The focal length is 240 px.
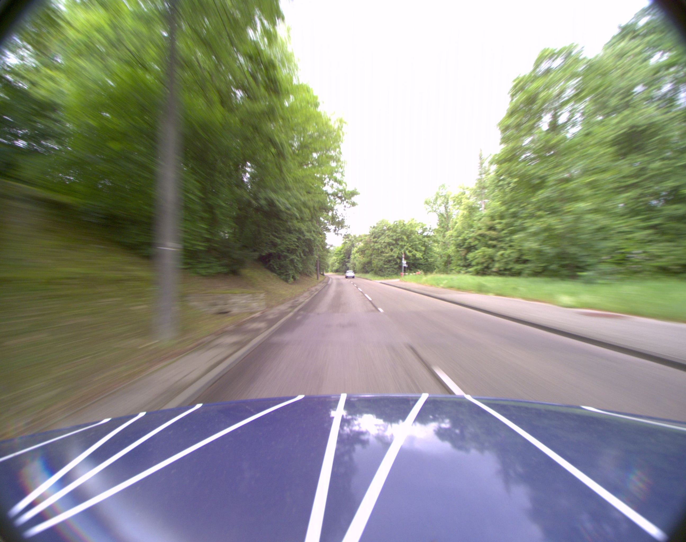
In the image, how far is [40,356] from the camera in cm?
327

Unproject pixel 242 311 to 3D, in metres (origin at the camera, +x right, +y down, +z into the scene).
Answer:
(-3.59, 1.35, 8.49)

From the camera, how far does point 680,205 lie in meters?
15.1

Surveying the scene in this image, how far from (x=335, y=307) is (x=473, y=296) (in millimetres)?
8214

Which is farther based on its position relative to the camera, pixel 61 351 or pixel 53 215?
pixel 53 215

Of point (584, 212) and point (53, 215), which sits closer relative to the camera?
point (53, 215)

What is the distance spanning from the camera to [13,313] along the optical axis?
12.0 feet

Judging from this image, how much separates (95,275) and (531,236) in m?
17.2

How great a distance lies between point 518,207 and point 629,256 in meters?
6.94

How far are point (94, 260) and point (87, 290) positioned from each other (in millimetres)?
1856

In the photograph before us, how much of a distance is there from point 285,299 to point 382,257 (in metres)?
29.4

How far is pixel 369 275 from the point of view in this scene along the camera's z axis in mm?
45145

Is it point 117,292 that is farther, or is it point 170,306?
point 117,292

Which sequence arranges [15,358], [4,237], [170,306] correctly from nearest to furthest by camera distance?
[15,358], [170,306], [4,237]

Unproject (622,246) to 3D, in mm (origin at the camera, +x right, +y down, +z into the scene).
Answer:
(16641, -1615, 14408)

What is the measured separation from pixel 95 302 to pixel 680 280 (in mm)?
23268

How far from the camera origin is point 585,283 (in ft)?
38.1

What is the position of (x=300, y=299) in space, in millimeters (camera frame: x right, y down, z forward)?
(-2481, 1479, 13616)

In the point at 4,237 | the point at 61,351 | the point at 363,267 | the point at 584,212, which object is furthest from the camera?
the point at 363,267

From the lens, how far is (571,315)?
7.78m

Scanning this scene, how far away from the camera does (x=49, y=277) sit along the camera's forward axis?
183 inches

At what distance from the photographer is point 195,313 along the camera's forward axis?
722 cm

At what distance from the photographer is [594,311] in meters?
7.62
